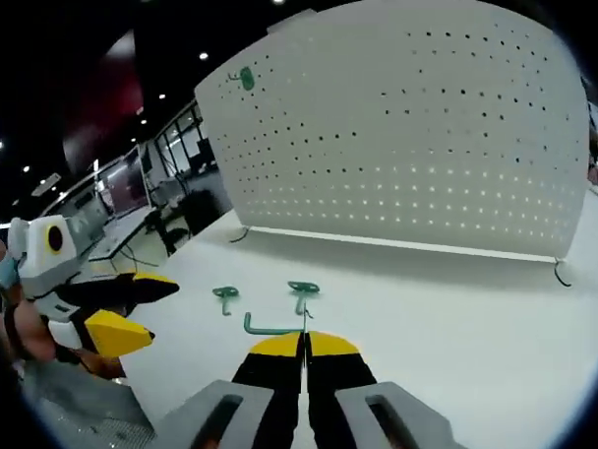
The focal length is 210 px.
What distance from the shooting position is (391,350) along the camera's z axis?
0.554ft

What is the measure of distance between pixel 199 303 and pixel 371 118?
38.5 centimetres

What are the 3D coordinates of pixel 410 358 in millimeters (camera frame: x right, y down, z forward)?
(110, 132, 152)

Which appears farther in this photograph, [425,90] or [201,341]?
[201,341]

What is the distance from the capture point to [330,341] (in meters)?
0.089

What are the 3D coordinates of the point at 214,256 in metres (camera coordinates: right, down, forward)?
(-0.189, 0.070, 0.437)

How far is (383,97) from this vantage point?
0.683 feet

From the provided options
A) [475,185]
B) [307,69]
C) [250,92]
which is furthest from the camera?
[250,92]

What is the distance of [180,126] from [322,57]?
231.05 inches

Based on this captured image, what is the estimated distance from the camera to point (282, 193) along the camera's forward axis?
0.384 meters

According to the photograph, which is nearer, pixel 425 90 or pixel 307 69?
pixel 425 90

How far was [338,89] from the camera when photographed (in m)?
0.230

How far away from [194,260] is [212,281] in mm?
128

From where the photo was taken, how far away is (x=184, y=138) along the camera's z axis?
15.310ft

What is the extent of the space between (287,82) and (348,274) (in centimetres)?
29.9

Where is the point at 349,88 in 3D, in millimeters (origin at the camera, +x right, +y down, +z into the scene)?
(64, -178, 222)

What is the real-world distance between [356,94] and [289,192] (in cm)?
20.8

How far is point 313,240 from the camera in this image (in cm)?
38.8

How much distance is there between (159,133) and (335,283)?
6900 millimetres

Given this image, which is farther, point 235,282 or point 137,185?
point 137,185

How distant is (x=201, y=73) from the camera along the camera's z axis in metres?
3.129

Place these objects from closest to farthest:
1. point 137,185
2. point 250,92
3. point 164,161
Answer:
point 250,92 < point 137,185 < point 164,161

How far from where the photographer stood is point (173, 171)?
5.103 meters
